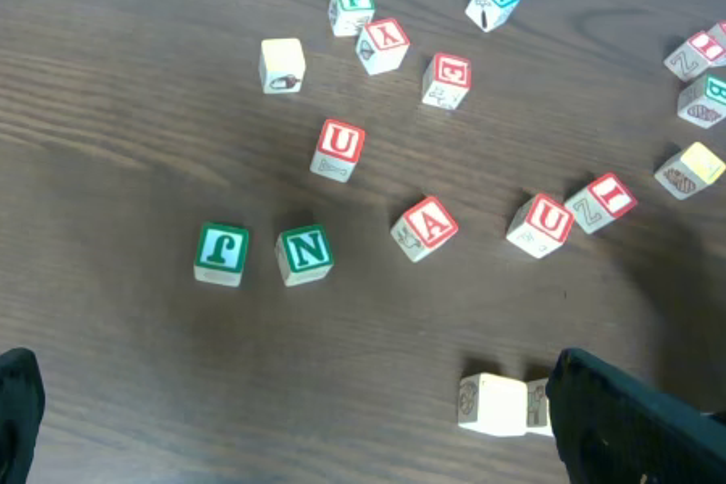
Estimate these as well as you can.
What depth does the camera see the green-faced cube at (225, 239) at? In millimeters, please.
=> 333
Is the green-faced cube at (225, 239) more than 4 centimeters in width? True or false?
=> False.
